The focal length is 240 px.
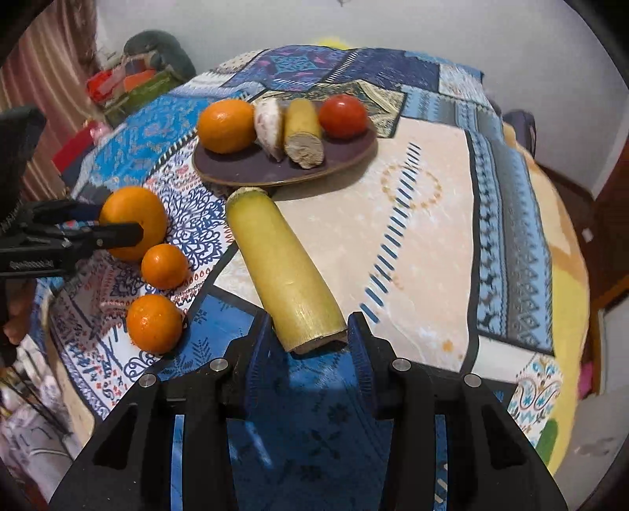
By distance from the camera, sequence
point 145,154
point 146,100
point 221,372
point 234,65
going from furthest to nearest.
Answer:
point 146,100 > point 234,65 > point 145,154 > point 221,372

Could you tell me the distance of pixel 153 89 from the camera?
3.171 ft

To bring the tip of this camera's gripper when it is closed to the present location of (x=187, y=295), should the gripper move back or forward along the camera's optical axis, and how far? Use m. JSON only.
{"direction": "forward", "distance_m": 0.021}

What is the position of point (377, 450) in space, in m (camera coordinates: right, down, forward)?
(0.037, 0.099, 0.095)

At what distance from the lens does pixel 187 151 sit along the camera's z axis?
9.94 inches

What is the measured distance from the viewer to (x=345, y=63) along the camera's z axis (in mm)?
394

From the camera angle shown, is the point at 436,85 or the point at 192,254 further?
the point at 436,85

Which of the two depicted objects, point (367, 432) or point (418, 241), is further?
point (418, 241)

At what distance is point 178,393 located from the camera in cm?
6.3

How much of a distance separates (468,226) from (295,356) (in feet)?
0.526

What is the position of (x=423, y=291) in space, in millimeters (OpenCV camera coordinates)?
(72, 19, 139)

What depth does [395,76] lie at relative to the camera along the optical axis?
0.328m

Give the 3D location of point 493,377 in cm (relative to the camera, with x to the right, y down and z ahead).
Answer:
(10.7, 6.7, 9.8)

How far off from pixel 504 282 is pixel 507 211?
0.257 feet

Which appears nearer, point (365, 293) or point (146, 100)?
point (365, 293)

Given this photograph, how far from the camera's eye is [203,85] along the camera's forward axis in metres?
0.387

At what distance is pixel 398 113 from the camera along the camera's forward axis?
0.283m

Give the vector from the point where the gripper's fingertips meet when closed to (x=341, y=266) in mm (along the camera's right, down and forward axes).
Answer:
(20, -33, 25)

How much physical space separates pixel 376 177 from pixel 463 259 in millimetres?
100

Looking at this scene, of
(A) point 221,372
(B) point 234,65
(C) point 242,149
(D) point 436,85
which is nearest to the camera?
(A) point 221,372

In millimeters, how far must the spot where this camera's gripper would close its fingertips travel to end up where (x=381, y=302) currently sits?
45

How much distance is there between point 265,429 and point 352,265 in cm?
11.1

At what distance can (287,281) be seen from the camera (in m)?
0.119

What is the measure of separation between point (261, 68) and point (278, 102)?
29.2 cm

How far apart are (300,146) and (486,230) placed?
0.169m

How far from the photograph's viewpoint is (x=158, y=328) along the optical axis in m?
0.115

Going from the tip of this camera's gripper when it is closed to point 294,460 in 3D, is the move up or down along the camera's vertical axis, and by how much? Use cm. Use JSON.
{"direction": "down", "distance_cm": 6.7}
